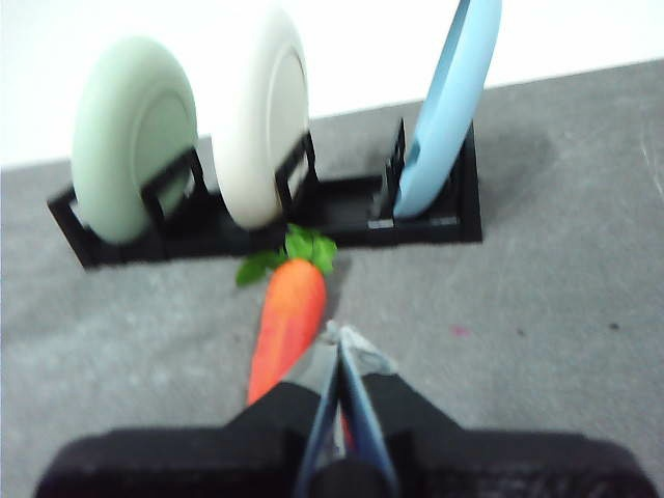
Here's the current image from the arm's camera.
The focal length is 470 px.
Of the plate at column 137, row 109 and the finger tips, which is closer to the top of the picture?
the plate at column 137, row 109
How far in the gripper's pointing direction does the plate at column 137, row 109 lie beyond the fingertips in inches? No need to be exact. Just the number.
12
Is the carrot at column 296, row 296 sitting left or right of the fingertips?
left
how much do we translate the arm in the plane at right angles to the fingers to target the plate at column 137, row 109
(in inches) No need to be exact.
left: 7, up: 1
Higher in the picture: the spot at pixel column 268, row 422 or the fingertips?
the fingertips
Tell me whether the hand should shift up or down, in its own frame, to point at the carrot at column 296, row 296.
down
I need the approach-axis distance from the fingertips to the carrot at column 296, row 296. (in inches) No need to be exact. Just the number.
7
